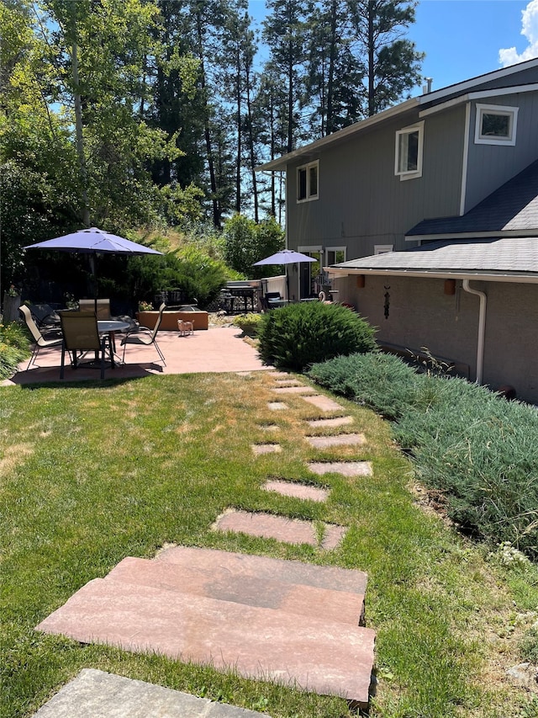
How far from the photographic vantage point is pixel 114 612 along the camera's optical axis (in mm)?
2195

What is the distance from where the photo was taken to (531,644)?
2217mm

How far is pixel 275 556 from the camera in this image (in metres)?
2.97

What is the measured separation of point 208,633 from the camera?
204 cm

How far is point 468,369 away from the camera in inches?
312

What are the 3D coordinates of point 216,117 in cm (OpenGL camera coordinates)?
(-345, 1585, -3291)

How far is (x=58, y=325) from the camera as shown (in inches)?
456

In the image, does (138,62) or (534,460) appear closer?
(534,460)

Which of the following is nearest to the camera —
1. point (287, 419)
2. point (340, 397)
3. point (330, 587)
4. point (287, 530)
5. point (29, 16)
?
point (330, 587)

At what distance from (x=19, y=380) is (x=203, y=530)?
205 inches

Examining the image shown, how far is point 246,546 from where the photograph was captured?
3066mm

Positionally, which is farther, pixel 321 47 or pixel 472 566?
pixel 321 47

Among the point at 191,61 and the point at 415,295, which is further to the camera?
the point at 191,61

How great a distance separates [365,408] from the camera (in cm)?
616

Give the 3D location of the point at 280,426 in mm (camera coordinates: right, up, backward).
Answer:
(123, -728, -5418)

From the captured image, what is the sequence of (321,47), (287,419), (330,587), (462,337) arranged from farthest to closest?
(321,47) → (462,337) → (287,419) → (330,587)

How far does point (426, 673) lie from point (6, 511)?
2.79 m

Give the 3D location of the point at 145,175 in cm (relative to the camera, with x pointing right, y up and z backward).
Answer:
(-385, 569, -1555)

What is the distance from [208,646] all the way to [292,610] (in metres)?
0.50

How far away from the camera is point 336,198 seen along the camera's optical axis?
612 inches

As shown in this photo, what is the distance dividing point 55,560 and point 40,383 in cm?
471

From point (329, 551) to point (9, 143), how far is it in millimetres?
14430

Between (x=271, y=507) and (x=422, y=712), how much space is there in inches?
70.4
